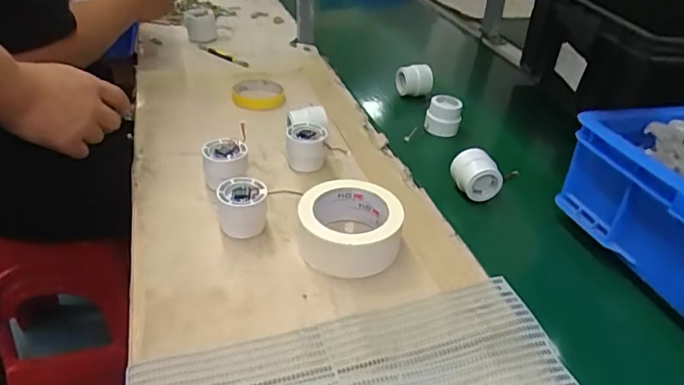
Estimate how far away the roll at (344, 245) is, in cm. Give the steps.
Edges: (298, 220), (404, 220)
Real size ~ 11.3 cm
Apparent size = 404 - 298 = 106 px
Focal length ~ 520 px
Distance = focal length * real size / apparent size = 520 * 11.3 / 106 = 55.4 cm
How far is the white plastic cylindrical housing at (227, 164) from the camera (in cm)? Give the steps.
Edges: (214, 139), (214, 191)
Real size ~ 6.3 cm
Apparent size = 191 - 139 = 52 px
Distance = focal length * real size / apparent size = 520 * 6.3 / 52 = 63.0 cm
